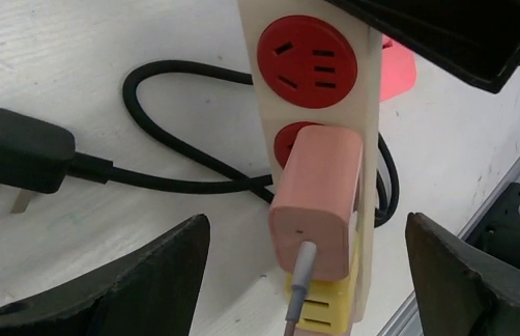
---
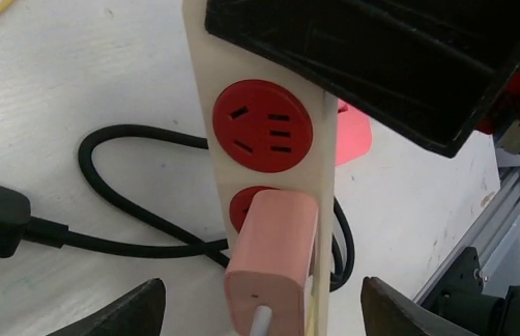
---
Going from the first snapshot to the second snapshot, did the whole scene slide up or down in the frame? Down.
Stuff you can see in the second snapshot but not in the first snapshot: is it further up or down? Up.
